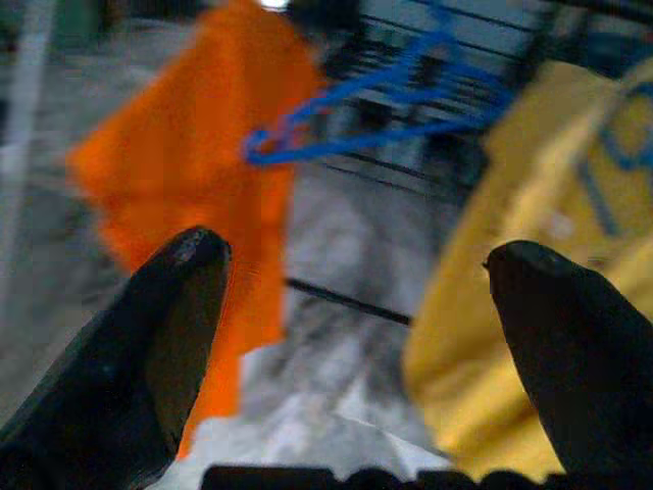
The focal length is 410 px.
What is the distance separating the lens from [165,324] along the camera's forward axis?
6.7 cm

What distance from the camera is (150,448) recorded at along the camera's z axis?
0.220 feet

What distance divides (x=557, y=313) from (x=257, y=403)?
2.787 feet

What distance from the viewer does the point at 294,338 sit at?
0.967 metres

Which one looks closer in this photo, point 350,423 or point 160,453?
point 160,453

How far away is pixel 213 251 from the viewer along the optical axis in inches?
3.54

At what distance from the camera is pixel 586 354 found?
0.069 m

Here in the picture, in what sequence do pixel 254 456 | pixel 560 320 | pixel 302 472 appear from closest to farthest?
1. pixel 302 472
2. pixel 560 320
3. pixel 254 456

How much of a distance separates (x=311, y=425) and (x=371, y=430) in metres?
0.125

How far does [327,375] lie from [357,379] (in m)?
0.069

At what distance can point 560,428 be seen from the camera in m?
0.078

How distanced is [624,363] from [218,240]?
8.0cm

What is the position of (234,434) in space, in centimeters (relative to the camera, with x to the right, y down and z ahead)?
(-18.0, 37.4, 79.3)

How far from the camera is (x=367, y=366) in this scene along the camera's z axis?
3.101 feet

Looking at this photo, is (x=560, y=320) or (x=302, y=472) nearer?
(x=302, y=472)

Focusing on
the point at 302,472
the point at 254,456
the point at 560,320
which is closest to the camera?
the point at 302,472

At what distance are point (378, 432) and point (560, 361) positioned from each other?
33.73 inches

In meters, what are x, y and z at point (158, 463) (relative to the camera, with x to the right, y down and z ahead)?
(-0.029, 0.038, 0.070)

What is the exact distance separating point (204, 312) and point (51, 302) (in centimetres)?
102.2

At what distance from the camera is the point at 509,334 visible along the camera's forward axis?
0.098 m

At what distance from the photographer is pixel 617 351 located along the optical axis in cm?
6.4

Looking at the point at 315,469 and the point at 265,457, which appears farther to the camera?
the point at 265,457

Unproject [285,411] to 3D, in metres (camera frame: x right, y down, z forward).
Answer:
(-0.087, 0.349, 0.841)
